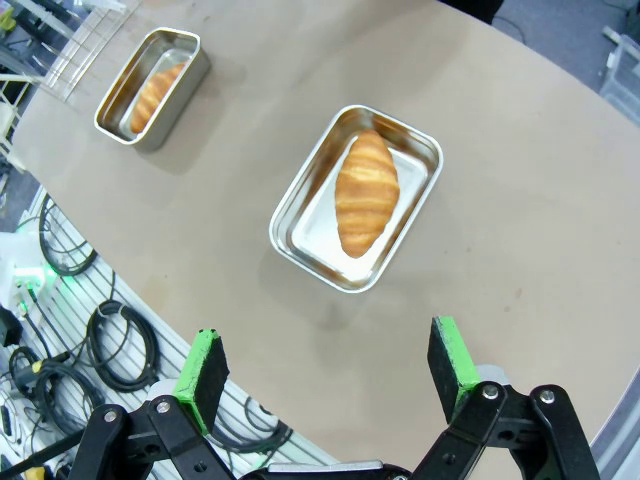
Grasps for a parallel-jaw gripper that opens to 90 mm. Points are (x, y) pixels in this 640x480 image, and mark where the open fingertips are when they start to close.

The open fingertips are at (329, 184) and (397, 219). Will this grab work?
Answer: Yes

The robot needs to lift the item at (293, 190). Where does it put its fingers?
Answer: [[327, 190], [405, 177]]

